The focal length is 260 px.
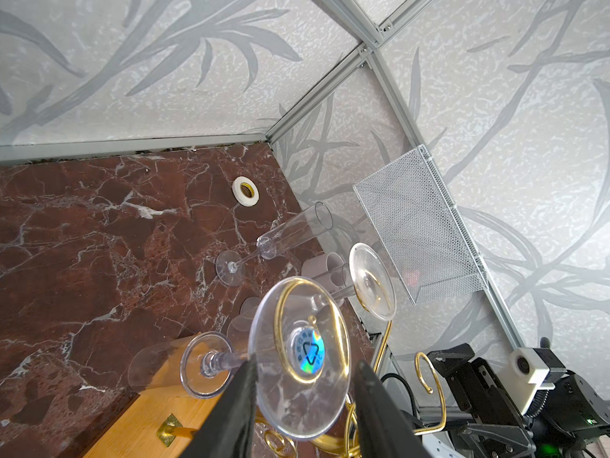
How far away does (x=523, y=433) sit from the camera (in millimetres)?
321

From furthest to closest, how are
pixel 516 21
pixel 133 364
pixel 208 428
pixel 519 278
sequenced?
pixel 519 278 > pixel 516 21 > pixel 133 364 > pixel 208 428

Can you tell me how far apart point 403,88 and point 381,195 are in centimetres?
25.7

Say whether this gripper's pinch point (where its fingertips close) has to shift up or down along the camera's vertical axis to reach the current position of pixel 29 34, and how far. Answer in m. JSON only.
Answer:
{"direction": "up", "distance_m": 0.235}

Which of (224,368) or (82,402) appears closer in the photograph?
(224,368)

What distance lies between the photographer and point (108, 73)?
0.347 m

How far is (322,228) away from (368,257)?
148 mm

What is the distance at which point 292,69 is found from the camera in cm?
59.3

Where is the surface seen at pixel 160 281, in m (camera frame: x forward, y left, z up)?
(0.420, 0.236, -0.080)

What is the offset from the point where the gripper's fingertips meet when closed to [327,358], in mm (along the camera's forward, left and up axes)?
(47, -13, -16)

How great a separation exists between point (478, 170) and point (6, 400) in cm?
87.3

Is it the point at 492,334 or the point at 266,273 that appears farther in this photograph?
the point at 492,334

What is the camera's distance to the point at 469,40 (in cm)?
56.5

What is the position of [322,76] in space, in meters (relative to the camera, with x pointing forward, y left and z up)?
(0.706, -0.049, 0.392)

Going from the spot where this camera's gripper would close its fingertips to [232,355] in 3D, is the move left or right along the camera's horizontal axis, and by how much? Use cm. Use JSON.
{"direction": "left", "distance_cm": 5.3}

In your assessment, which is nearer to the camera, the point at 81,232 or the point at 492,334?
the point at 81,232

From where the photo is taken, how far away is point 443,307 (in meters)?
0.762

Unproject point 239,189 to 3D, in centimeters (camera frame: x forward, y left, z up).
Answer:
(61.5, 15.6, 8.8)

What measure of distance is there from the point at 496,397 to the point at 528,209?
439 mm

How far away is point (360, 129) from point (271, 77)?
0.930ft

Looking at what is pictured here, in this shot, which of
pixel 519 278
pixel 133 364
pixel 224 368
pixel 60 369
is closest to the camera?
pixel 224 368

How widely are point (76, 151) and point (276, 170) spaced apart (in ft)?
1.526

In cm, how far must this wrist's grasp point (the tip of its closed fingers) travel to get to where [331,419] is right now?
5.0

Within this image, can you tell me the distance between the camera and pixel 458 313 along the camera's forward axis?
0.746m

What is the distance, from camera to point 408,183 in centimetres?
67.3

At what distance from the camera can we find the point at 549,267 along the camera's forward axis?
61.5 cm

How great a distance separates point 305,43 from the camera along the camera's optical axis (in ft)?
1.737
